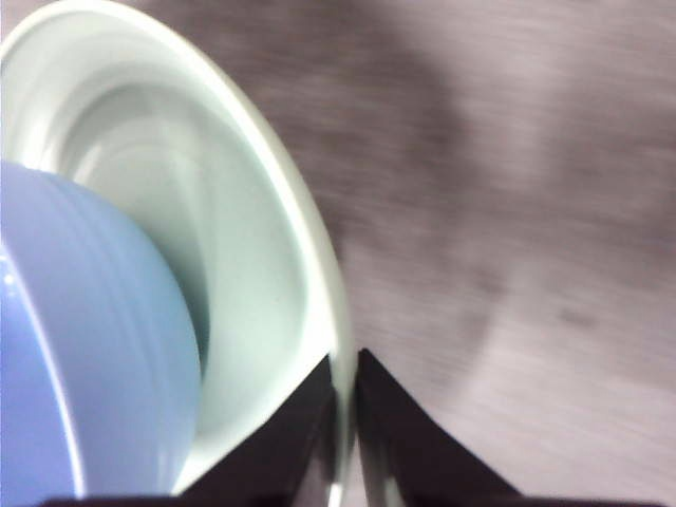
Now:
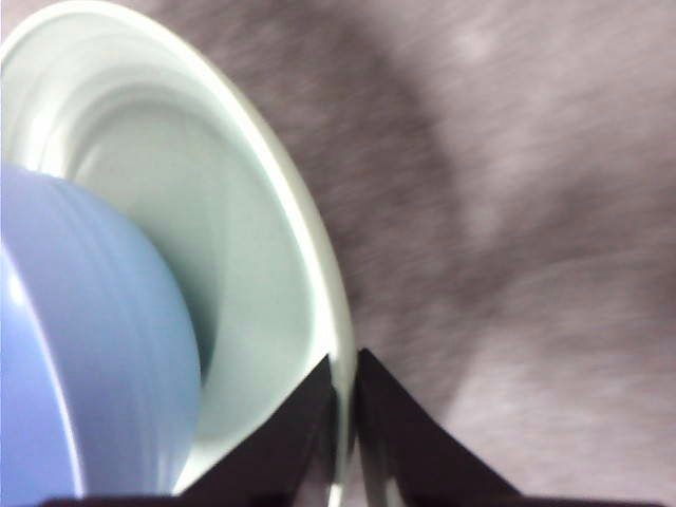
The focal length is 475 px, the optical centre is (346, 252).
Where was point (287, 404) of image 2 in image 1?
on the gripper
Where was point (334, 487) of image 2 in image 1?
moved
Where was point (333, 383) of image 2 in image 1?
on the gripper
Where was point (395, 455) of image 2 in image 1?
on the gripper
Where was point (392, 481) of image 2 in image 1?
on the gripper
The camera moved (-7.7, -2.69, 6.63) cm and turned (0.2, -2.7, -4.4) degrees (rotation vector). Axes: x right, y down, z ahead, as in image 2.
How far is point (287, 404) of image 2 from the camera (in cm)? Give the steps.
Same point in image 1: it moves with the camera, so can't triangulate
Estimated depth ≈ 9.3 cm
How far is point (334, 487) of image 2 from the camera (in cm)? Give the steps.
Same point in image 1: it moved, so can't triangulate
Estimated depth ≈ 10.4 cm
